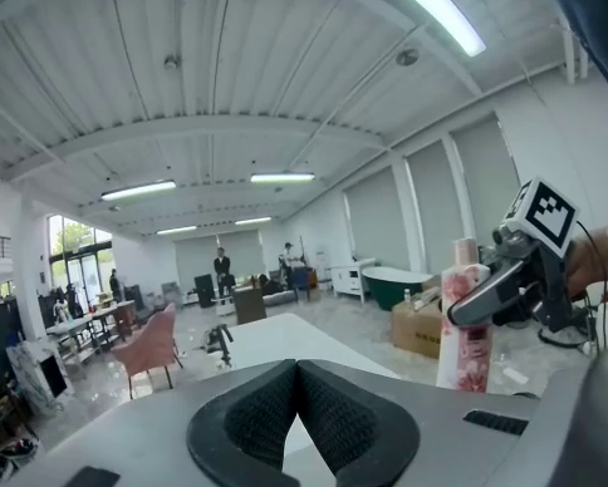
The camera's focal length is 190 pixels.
Compute the depth of the spot at pixel (151, 335) in camera coordinates.
Answer: approx. 4.7 ft
What distance is the spot at pixel (176, 279) from the camera at?
Answer: approx. 16.1 ft
Work out whether the spot at pixel (260, 149) or the spot at pixel (217, 109) is the more distant one.
Answer: the spot at pixel (260, 149)
Which object, the spot at pixel (160, 315) or the spot at pixel (318, 112), has more distance to the camera?
Answer: the spot at pixel (318, 112)
what depth is the spot at pixel (290, 284) at
Answer: approx. 16.2 ft
